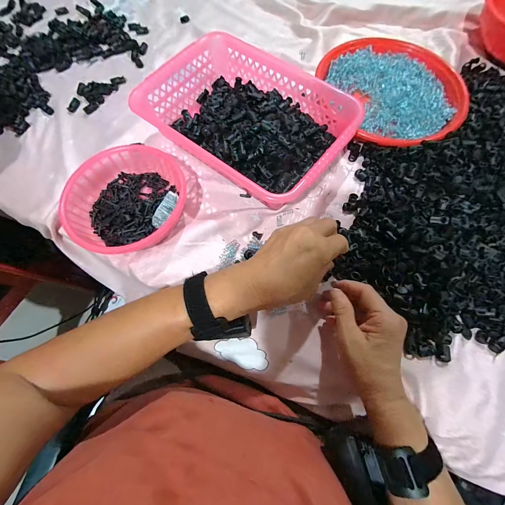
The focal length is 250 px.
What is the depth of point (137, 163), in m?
0.350
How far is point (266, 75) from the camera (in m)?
0.369
